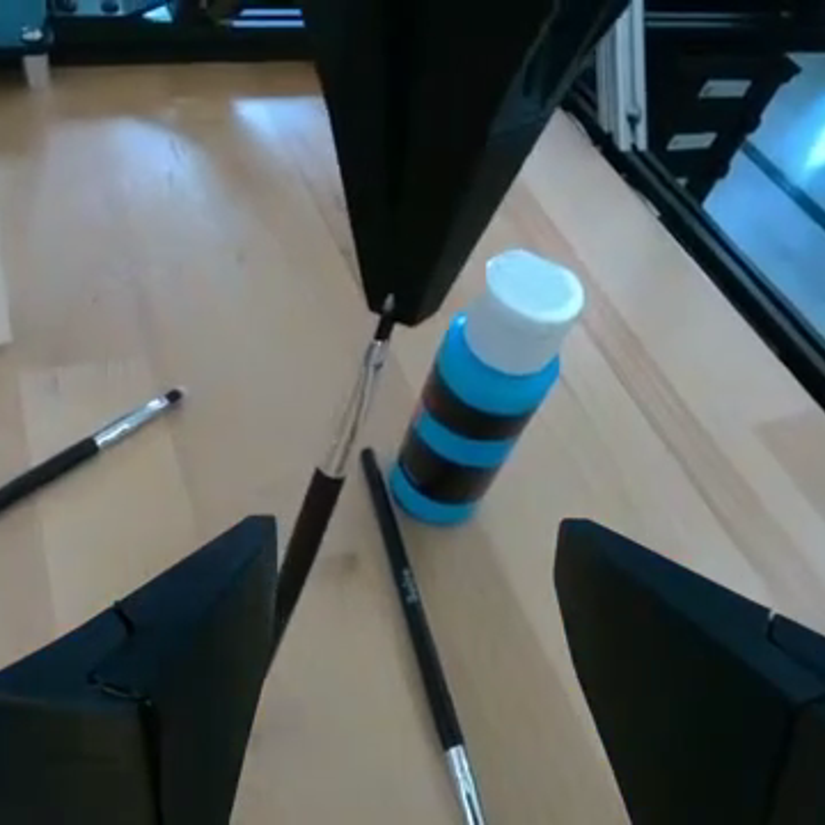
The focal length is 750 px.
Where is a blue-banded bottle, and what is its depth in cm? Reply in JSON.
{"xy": [493, 374], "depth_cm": 20.1}
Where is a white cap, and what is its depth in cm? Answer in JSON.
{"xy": [525, 310], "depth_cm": 18.5}
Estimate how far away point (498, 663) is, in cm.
23.3
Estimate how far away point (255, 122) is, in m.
0.39
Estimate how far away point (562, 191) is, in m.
0.40
